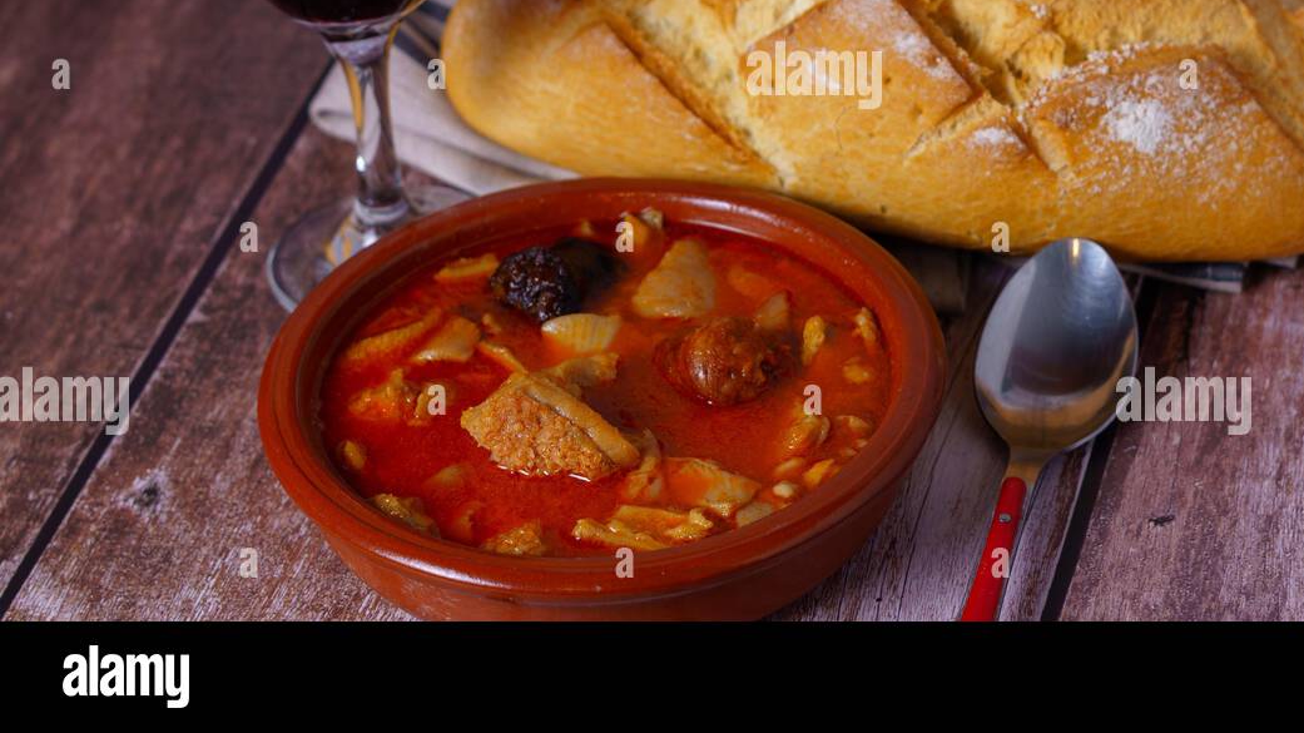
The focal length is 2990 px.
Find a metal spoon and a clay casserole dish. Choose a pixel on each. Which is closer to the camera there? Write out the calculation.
Metal spoon: pixel (1046, 381), depth: about 72.9 cm
Clay casserole dish: pixel (591, 580), depth: about 63.8 cm
Compare the depths: 63.8 < 72.9
Closer: clay casserole dish
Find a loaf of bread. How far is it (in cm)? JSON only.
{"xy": [932, 60], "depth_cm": 75.4}
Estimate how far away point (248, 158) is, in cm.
83.4
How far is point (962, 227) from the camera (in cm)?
76.5
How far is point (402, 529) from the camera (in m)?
0.651
